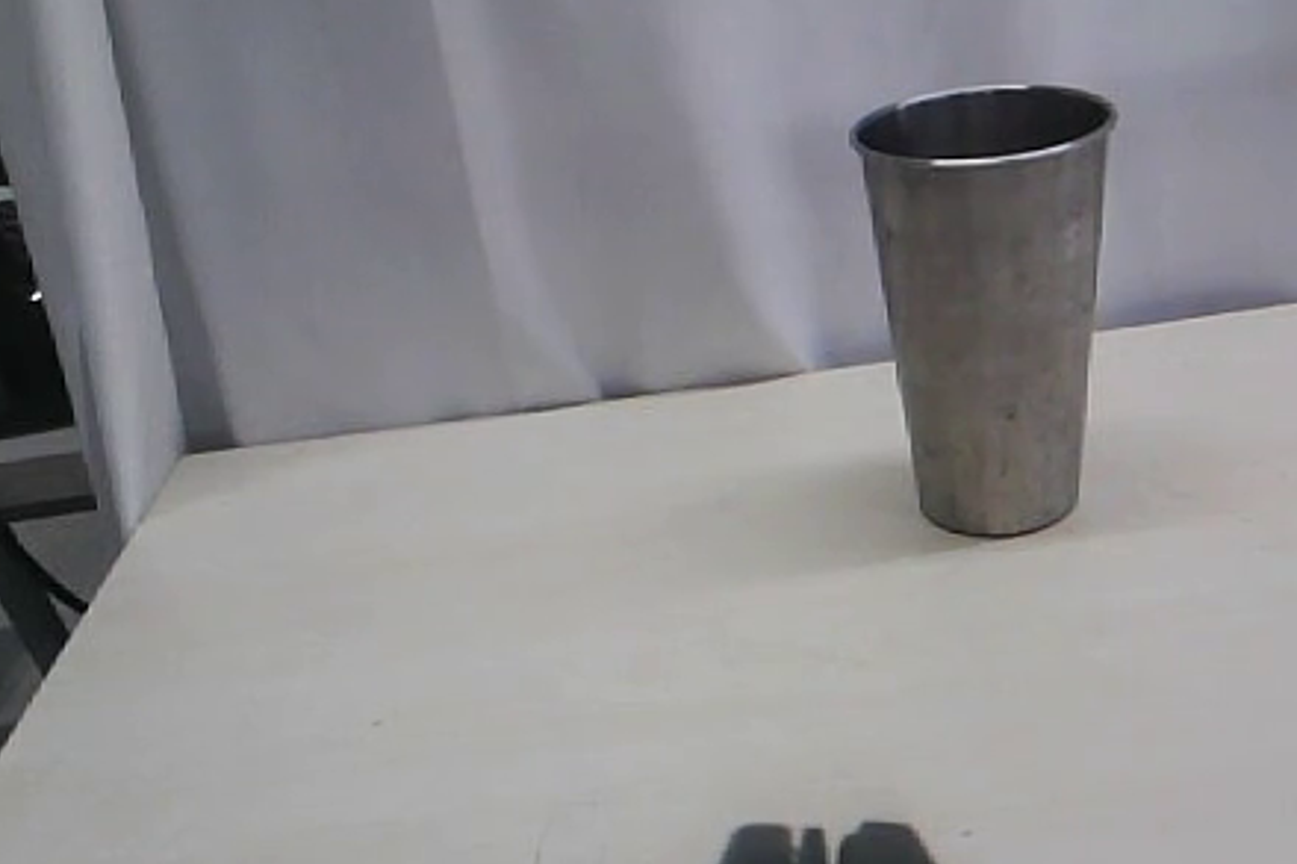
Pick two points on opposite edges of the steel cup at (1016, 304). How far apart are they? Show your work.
True size ≈ 16.1 cm
Opposite edges: (976, 86), (1057, 524)
Apparent size = √((1057 − 976)² + (524 − 86)²) = 445 px
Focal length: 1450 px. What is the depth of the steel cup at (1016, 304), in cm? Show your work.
Depth = focal length × true size ÷ apparent size = 1450 × 16.1 ÷ 445 = 52.5 cm
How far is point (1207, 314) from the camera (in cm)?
70.3
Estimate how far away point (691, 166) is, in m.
0.631
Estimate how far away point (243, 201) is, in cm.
62.0
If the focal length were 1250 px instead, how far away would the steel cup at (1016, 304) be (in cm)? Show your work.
Depth = focal length × true size ÷ apparent size = 1250 × 16.1 ÷ 445 = 45.2 cm
